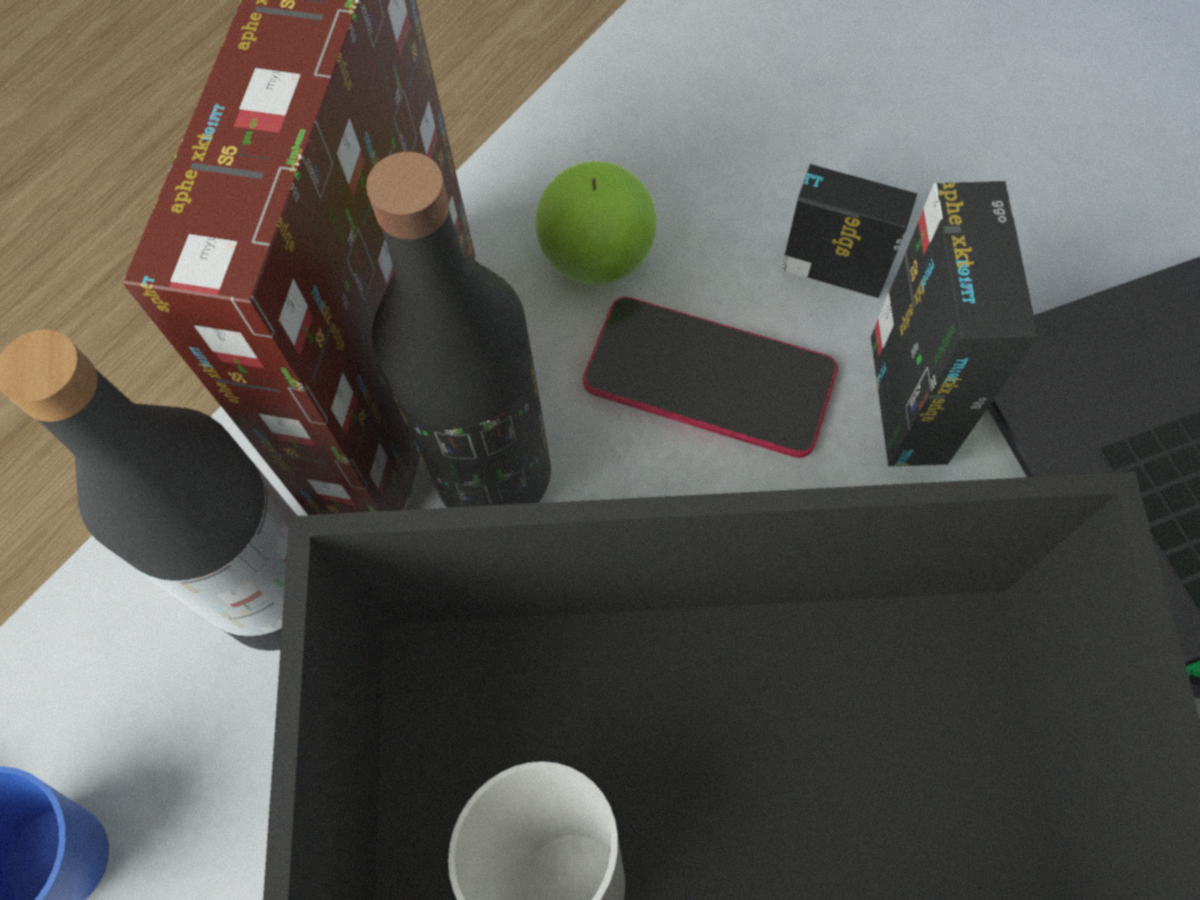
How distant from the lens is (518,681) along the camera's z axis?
0.649m

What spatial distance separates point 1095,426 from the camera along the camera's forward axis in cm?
69.5

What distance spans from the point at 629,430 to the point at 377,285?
21.3 centimetres

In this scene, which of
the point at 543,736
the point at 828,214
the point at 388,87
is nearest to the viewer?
the point at 388,87

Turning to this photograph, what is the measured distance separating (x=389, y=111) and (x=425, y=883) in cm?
41.5

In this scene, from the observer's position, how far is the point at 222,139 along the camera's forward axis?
0.453m

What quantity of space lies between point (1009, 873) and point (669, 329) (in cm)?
38.6

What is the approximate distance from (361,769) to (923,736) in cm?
31.9

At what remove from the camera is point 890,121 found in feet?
2.655

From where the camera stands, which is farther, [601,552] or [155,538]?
[601,552]

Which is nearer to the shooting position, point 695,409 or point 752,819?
point 752,819

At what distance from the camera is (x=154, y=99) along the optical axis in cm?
189.4

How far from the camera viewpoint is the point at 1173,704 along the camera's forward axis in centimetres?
47.1

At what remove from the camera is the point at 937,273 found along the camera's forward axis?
582mm

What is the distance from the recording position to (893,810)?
615mm

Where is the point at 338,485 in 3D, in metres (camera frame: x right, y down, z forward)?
(-0.146, 0.020, 0.608)

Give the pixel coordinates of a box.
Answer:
(847, 230)

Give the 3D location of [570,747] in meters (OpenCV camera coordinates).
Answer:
(-0.017, 0.173, 0.633)
